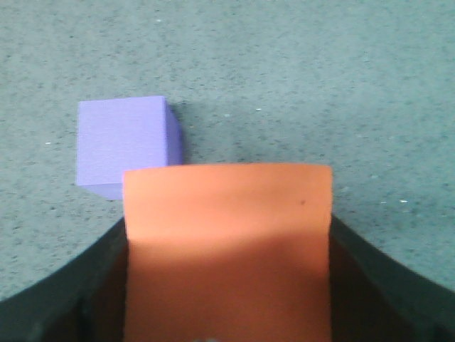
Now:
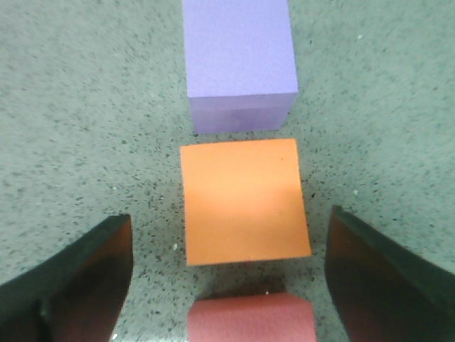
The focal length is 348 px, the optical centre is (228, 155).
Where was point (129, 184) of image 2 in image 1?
[52, 247]
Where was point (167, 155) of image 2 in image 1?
[85, 220]
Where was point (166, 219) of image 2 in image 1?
hidden
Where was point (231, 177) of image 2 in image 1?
hidden
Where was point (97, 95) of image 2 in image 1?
[32, 169]
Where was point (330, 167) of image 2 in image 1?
hidden
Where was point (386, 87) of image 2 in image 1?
[277, 155]
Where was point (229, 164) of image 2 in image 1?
hidden
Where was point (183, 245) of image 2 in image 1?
hidden
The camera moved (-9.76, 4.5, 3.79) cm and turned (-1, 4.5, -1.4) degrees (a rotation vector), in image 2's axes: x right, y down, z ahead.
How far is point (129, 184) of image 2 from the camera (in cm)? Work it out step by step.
Same point in image 1: (52, 247)
Lens distortion: small
With the camera's turn undone = (52, 247) rotated by (1, -4.5, 1.4) degrees = (15, 240)
Disparity in x = 15 - 129 = -114 px
Pixels from centre = 15 - 228 = -213 px
Depth = (focal length · move right - pixels from centre · move ahead) / disparity = (348 · (-9.76) - (-213) · 3.79) / (-114) = (-3396.48 - (-807.27)) / (-114) = -2589.21 / (-114) = 22.7 cm
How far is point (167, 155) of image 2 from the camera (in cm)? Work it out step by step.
Same point in image 1: (85, 220)
Lens distortion: small
With the camera's turn undone = (85, 220) rotated by (1, -4.5, 1.4) degrees = (51, 212)
Disparity in x = 51 - 167 = -116 px
Pixels from centre = 51 - 228 = -177 px
Depth = (focal length · move right - pixels from centre · move ahead) / disparity = (348 · (-9.76) - (-177) · 3.79) / (-116) = (-3396.48 - (-670.83)) / (-116) = -2725.65 / (-116) = 23.5 cm
